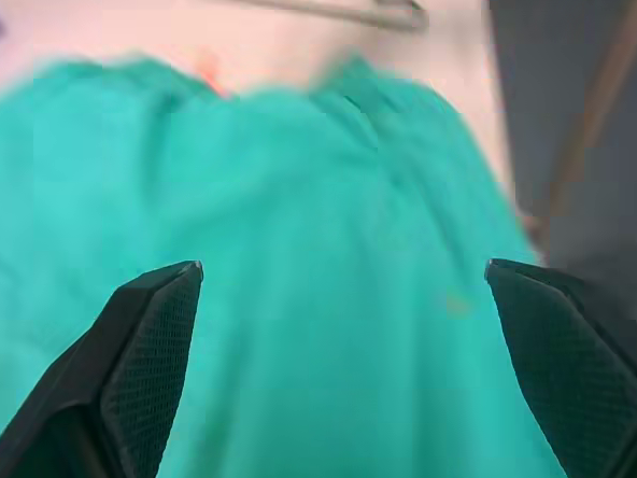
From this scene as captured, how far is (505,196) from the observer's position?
21.3 cm

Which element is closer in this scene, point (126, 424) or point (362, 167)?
point (126, 424)

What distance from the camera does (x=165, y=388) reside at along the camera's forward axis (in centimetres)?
7.8

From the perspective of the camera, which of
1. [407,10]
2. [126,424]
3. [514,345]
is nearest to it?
[126,424]

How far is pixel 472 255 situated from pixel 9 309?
23.1 cm

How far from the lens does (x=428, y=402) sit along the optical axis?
15.6 cm

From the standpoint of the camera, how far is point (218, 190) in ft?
0.743

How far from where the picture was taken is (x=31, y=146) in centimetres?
26.4

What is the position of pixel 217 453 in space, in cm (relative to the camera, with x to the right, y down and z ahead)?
(-3.6, 7.7, 15.1)

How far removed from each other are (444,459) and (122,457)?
0.117 m

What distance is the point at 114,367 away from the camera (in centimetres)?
6.2

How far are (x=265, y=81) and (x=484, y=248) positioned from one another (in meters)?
0.210

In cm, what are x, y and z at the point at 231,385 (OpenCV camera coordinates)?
(-3.4, 5.7, 16.5)

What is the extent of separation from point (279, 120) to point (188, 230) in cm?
8.2

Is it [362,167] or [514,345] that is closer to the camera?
[514,345]

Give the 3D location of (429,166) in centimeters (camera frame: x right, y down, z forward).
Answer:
(5.7, -3.8, 21.9)

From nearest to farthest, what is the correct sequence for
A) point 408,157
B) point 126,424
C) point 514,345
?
point 126,424, point 514,345, point 408,157

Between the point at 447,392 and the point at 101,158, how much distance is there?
0.733ft

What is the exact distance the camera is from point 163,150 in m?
0.246

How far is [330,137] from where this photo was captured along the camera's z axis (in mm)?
236

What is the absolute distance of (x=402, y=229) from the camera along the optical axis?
202 millimetres

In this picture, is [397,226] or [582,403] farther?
[397,226]
